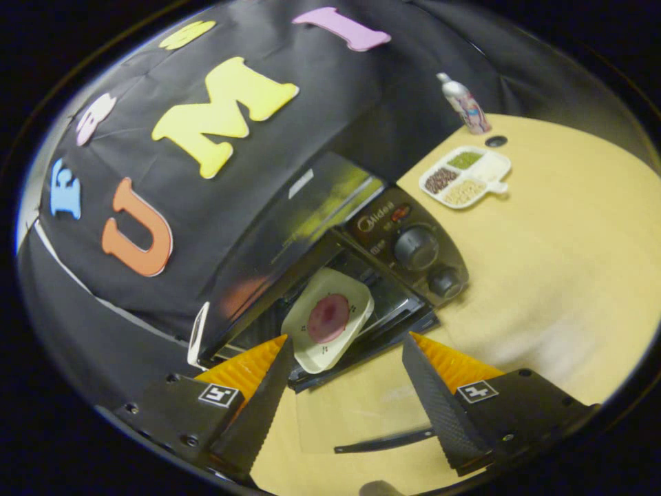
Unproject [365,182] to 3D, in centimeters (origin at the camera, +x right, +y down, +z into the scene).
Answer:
(2.6, -5.6, 15.9)

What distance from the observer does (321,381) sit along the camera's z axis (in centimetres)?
28.1

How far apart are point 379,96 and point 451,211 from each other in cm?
41.0

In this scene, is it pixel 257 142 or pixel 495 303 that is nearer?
pixel 495 303

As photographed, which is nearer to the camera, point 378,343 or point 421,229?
point 421,229

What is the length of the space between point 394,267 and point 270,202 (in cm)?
46.3

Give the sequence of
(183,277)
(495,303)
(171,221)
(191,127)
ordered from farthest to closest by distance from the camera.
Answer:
(183,277) → (171,221) → (191,127) → (495,303)

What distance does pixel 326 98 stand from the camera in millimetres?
435

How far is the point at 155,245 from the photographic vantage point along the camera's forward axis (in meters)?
0.535

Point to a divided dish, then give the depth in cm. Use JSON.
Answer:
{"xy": [467, 178], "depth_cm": 31.6}

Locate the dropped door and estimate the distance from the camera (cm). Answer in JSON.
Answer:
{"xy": [375, 406], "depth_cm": 21.4}

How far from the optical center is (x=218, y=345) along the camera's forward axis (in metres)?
0.225

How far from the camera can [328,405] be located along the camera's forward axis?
0.259 m

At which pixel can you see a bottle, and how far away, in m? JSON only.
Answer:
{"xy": [465, 105], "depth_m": 0.303}

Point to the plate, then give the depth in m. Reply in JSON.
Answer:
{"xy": [327, 319], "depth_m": 0.276}

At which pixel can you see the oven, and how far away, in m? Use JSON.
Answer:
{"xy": [341, 248], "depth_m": 0.161}

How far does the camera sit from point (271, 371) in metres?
0.097

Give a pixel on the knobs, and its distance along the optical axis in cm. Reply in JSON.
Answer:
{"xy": [415, 248], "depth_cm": 15.9}

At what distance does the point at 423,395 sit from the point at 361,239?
0.402 feet

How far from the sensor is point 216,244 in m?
0.591

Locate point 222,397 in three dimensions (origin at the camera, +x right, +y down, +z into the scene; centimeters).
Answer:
(-4.4, 6.5, 5.9)

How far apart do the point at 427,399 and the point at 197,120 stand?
0.700 meters

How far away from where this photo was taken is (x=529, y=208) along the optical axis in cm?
21.1
